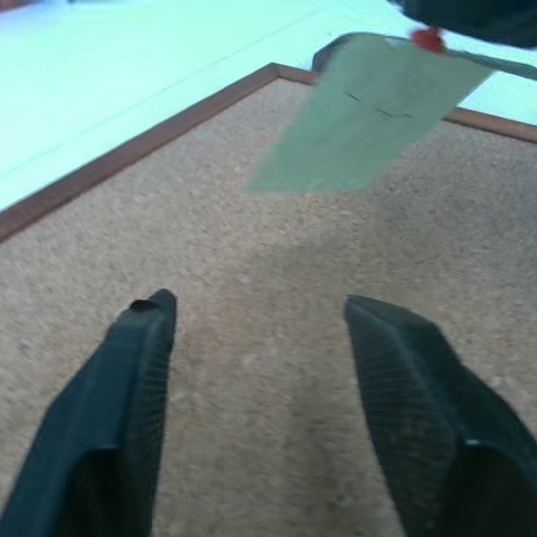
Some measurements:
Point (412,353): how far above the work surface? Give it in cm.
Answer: Its height is 5.5 cm.
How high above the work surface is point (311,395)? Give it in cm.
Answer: Its height is 0.0 cm.
